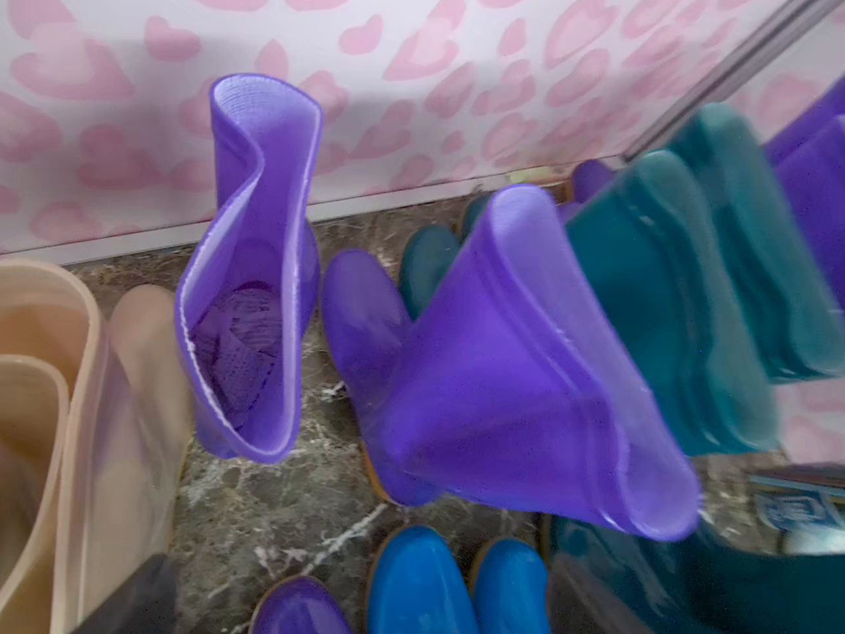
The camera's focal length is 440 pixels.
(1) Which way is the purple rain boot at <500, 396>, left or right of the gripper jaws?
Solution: Right.
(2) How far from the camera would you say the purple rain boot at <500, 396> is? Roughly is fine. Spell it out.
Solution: Twenty-four centimetres.
